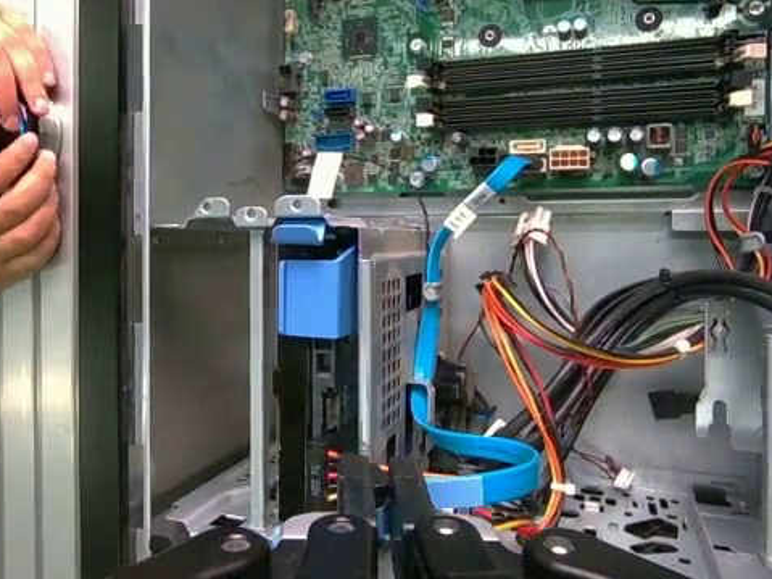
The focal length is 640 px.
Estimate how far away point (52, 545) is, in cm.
46.7
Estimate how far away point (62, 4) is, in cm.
46.2
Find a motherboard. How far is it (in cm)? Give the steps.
Position in the image: (556, 5)
Edge pixels: (284, 19), (771, 19)
Size in pixels = 771 − 284 = 487 px
True size ≈ 24.2 cm
Distance = focal length × true size ÷ size in pixels = 640 × 24.2 ÷ 487 = 31.8 cm
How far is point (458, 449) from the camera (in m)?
0.24
